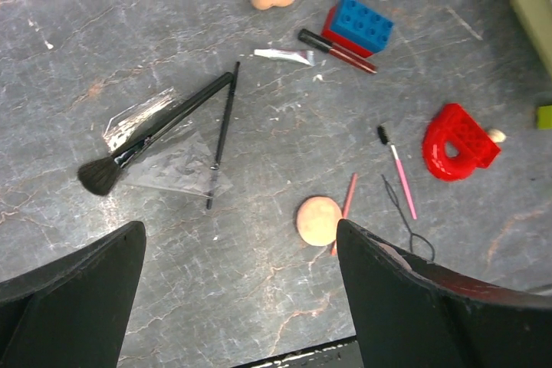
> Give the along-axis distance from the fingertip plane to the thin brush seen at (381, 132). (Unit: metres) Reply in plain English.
The fingertips would draw level with the thin brush seen at (381, 132) after a forward move of 0.23 m.
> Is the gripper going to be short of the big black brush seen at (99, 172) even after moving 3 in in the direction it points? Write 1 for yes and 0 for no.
1
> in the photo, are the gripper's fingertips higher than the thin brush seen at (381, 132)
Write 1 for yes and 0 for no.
0.
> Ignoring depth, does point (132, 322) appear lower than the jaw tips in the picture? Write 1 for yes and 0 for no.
1.
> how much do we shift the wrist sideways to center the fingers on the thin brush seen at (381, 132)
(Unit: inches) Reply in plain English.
To line the gripper up with the thin brush seen at (381, 132), it needs to move 7 in right.
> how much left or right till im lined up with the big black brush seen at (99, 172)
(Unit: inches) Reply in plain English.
The TCP must translate sideways to align with the big black brush seen at (99, 172), by 5 in left.
